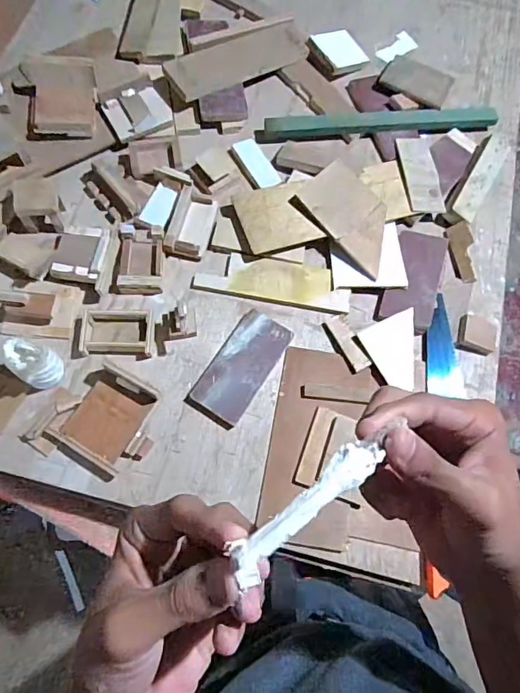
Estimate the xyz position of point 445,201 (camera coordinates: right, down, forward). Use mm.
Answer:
(367, -288, 926)

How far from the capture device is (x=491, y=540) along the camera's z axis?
0.233m

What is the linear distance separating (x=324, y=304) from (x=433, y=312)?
0.648 feet

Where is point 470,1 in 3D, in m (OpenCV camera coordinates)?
(0.538, -0.881, 1.191)

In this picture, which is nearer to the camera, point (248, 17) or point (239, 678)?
point (239, 678)

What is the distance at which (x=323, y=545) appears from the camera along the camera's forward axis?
732 mm

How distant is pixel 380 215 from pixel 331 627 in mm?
698

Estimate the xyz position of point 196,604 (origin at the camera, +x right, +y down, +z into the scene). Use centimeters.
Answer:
(-2.7, 11.1, 20.1)

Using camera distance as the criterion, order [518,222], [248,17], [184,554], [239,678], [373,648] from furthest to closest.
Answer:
[518,222] → [248,17] → [373,648] → [239,678] → [184,554]

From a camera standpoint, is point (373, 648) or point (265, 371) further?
point (265, 371)

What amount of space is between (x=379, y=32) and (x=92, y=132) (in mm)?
731

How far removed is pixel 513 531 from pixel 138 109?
0.981 metres

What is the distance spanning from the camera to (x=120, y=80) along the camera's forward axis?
95.1 cm

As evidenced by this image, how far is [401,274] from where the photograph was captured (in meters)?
0.862

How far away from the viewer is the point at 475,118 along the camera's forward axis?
101.9 centimetres

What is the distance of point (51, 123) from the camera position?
0.899m

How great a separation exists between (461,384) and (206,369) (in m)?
0.449

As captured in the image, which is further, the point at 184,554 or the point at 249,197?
the point at 249,197

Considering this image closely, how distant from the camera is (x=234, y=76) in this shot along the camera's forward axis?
3.240 feet

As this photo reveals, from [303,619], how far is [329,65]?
3.519 ft

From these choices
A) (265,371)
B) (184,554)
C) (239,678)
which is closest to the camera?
(184,554)

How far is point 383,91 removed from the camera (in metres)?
1.025

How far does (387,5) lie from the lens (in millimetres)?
1159
